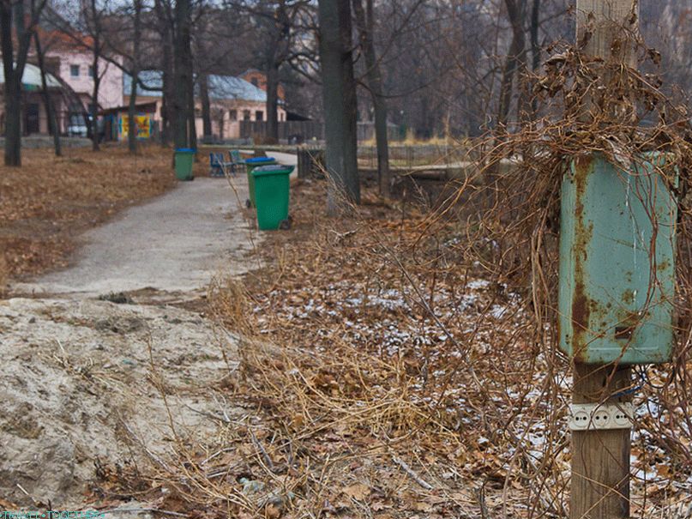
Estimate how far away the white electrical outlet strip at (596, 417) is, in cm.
291.6
